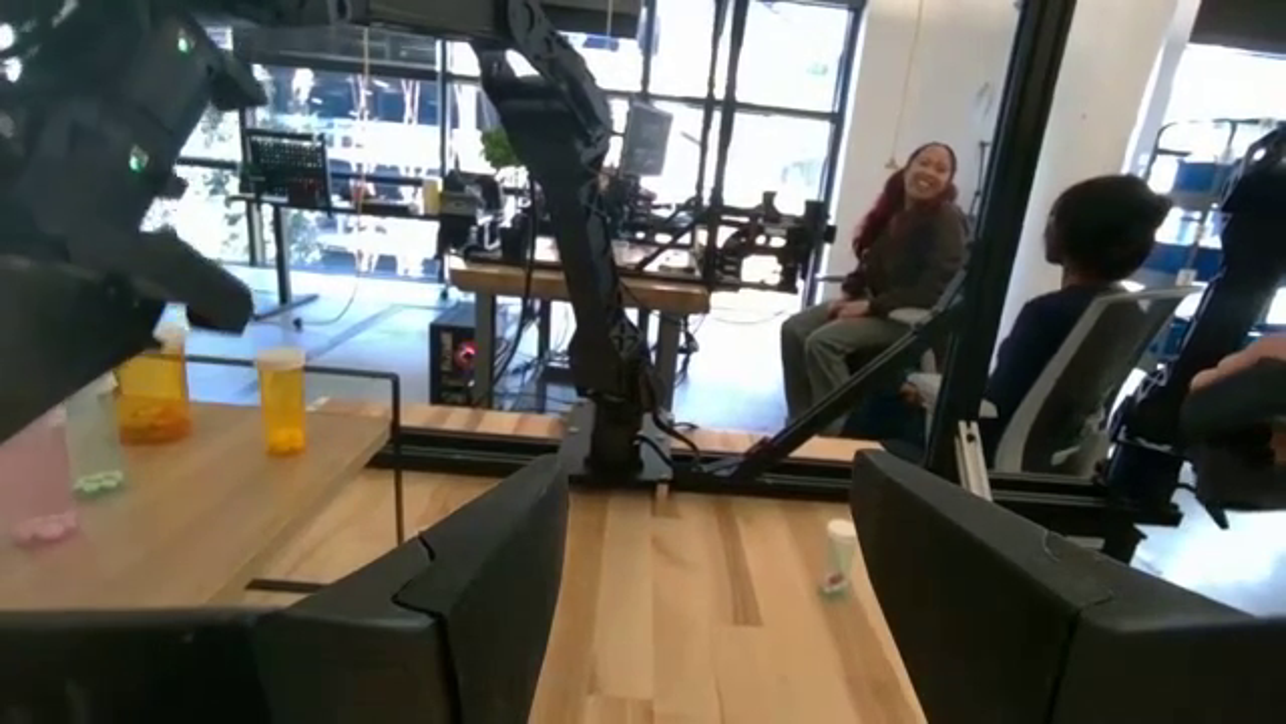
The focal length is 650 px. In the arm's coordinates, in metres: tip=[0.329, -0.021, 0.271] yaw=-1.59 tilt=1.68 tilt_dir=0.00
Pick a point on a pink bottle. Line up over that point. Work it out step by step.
Pink bottle: pixel (37, 503)
Where the gripper would land: below the picture
Offset right in the picture ≈ -0.277 m
Offset up in the picture ≈ 0.164 m
Picture right, in the arm's axes = (cos(yaw), sin(yaw)) = (cos(-1.59), sin(-1.59)) = (-0.019, -1.000)
Picture up, in the arm's axes = (-sin(yaw), cos(yaw)) = (1.000, -0.019)
Move = offset right · picture right + offset up · picture up = -0.277 · (-0.019, -1.000) + 0.164 · (1.000, -0.019) = (0.169, 0.274) m
New position = tip + move = (0.329, -0.021) + (0.169, 0.274) = (0.498, 0.253) m
Distance to move = √(0.169² + 0.274²) = 0.322 m
Lined up already (within 0.02 m)? 0.322 ≥ 0.02, so no
